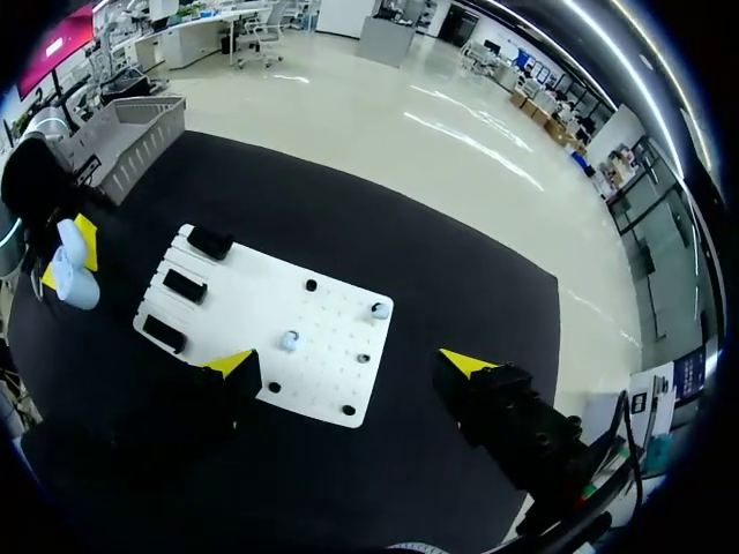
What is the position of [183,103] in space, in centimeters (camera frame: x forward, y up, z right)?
(28.6, 31.0, -32.1)

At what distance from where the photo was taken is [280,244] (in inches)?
11.71

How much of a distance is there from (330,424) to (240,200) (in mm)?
310

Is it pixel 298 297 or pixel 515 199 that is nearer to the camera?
pixel 298 297

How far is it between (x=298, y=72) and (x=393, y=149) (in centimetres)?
166.0

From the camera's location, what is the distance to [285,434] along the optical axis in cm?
21.0

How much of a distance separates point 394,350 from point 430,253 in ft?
0.500

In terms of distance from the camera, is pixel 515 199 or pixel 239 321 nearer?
pixel 239 321

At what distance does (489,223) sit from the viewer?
1532 millimetres

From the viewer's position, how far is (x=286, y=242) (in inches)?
11.82

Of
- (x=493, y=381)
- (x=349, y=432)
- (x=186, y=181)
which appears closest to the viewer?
(x=493, y=381)

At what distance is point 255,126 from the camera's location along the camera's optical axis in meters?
1.486

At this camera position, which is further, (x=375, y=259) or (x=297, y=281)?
(x=375, y=259)

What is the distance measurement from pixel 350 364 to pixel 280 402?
8.8 centimetres

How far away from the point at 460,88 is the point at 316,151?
3.241 metres

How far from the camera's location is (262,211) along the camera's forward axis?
31.0 cm

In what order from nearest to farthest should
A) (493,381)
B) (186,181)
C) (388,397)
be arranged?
1. (493,381)
2. (388,397)
3. (186,181)

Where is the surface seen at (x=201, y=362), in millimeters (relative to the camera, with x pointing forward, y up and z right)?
(213, -101, -167)

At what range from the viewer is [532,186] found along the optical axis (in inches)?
79.04

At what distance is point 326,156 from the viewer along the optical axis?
1471mm

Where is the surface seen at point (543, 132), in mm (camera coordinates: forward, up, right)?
(3278, 2817, 3830)

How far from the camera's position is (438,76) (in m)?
2.892

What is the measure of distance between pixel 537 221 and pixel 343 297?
2.267m
